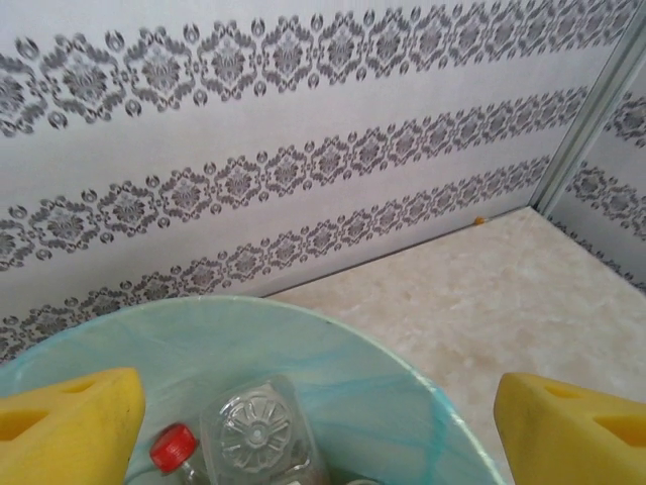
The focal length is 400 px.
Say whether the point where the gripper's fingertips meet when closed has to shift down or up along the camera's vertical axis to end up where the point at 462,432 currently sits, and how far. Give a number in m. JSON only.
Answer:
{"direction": "down", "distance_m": 0.051}

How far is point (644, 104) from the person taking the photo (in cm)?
63.1

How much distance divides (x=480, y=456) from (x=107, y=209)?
384 mm

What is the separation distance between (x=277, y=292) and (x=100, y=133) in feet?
1.11

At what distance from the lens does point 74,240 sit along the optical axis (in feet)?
1.32

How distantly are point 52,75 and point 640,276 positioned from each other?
0.91 metres

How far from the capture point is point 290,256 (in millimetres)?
581

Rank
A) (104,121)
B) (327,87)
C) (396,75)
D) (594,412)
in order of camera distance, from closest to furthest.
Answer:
1. (594,412)
2. (104,121)
3. (327,87)
4. (396,75)

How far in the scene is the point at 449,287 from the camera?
2.080 feet

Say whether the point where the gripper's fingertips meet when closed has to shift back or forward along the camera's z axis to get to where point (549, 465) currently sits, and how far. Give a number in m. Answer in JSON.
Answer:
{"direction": "back", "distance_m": 0.020}

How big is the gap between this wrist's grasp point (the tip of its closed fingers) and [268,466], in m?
0.15

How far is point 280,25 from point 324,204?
239mm

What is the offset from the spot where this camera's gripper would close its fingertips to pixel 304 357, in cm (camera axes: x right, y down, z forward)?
(-0.8, 3.7, 16.1)

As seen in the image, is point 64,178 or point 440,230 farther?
point 440,230

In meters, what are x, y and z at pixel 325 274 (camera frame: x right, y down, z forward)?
(0.015, 0.046, 0.651)

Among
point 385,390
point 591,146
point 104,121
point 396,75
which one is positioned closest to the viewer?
point 385,390

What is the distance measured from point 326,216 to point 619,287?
1.685ft

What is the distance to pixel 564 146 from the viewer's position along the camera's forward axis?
74.0 cm

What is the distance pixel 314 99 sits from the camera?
42.9cm

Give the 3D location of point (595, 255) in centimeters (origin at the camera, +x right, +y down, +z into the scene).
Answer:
(54.8, 1.8, 77.2)

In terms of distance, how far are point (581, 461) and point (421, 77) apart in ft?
1.59

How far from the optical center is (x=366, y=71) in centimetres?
43.7

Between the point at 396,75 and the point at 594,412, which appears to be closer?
the point at 594,412

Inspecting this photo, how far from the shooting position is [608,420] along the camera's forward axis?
70 mm

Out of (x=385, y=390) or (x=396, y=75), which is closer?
(x=385, y=390)

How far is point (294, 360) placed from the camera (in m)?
0.26

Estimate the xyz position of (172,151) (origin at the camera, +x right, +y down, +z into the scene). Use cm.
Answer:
(-14.2, -9.4, 39.1)
